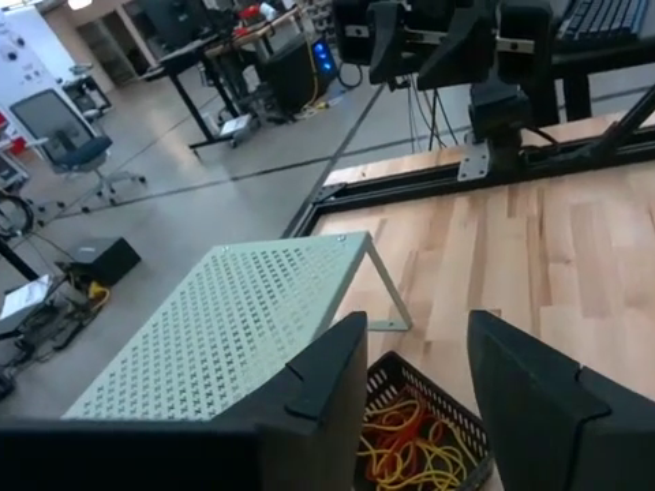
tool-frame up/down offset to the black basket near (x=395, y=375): Down by 23.4cm.
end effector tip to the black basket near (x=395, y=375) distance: 38.4cm.
